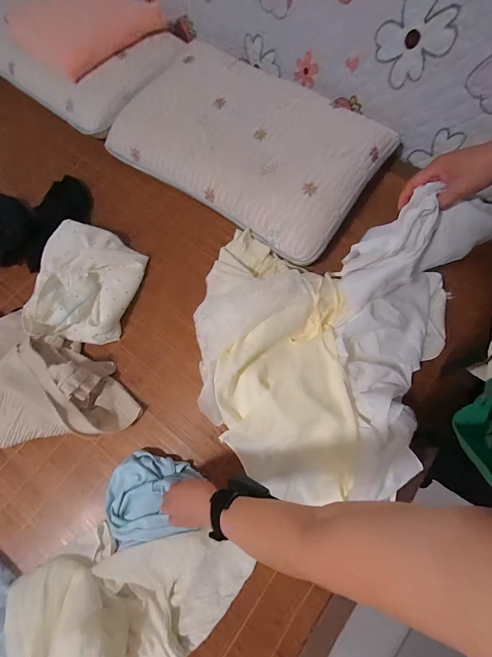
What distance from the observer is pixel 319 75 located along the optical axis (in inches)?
31.24

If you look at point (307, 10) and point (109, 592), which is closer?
point (109, 592)

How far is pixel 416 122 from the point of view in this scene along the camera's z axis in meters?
0.719

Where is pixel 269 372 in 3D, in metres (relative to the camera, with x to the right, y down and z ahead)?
(0.046, 0.089, 0.575)

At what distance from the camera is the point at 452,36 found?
2.001ft

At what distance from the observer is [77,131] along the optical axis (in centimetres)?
82.3

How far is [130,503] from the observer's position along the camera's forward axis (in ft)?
1.729

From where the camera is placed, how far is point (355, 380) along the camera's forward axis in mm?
562

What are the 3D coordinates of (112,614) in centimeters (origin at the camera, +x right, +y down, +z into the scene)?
(-21.9, 46.9, 46.3)

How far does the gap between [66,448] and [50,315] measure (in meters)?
0.282

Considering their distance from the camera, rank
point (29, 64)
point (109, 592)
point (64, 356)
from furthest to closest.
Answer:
1. point (29, 64)
2. point (64, 356)
3. point (109, 592)

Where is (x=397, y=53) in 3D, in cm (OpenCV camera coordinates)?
(34.0, -61.4, 66.8)

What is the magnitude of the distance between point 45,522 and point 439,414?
31.88 inches

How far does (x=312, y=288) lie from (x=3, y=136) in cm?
92.7

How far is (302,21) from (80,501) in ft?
3.950

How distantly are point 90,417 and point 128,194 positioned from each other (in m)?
0.583

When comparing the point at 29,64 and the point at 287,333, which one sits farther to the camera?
the point at 29,64

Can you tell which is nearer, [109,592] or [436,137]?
[109,592]

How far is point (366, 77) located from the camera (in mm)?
742

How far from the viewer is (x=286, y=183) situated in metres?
0.675

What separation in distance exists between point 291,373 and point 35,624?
585mm

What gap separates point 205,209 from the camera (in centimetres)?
75.6

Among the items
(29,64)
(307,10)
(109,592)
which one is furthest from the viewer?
(29,64)
